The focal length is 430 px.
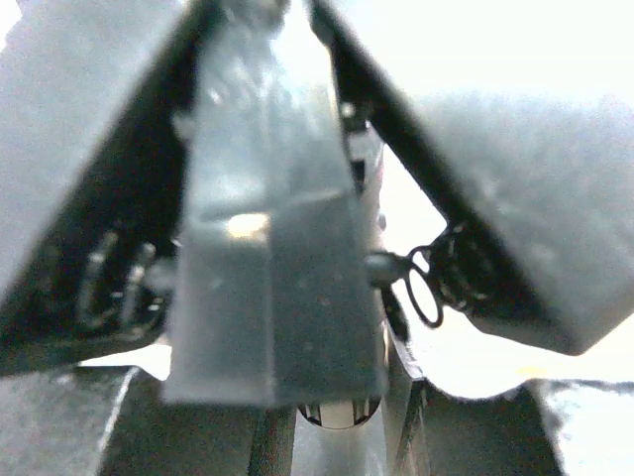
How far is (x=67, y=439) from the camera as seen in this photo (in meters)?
0.035

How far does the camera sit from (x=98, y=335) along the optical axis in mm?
61

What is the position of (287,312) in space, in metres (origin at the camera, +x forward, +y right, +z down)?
(0.047, -0.003, 0.008)

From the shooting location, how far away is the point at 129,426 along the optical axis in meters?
0.044

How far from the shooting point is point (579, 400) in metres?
0.041

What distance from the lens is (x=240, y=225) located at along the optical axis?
0.049 m

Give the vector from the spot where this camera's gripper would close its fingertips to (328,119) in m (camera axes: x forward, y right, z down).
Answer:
(-0.100, -0.007, -0.033)

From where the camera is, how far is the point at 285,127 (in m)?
0.049

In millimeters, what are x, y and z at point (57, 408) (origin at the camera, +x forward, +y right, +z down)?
(34, -20, 13)

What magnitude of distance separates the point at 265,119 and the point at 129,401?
0.033m

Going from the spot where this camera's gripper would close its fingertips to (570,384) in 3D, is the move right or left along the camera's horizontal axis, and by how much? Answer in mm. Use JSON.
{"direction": "right", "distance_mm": 17}

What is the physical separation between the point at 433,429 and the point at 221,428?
0.046 m

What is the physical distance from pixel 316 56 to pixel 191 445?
51 mm

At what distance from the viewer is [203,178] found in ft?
0.164

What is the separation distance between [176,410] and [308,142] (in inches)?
1.32

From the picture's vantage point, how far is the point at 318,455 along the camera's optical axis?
211 mm

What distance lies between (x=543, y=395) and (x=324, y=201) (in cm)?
3.0

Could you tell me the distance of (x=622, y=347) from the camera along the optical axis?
0.233 metres

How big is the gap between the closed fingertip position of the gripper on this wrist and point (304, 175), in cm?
10.4

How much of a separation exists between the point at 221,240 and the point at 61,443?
0.023m

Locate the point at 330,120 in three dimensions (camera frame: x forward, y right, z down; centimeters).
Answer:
(4.9, 0.2, -1.3)
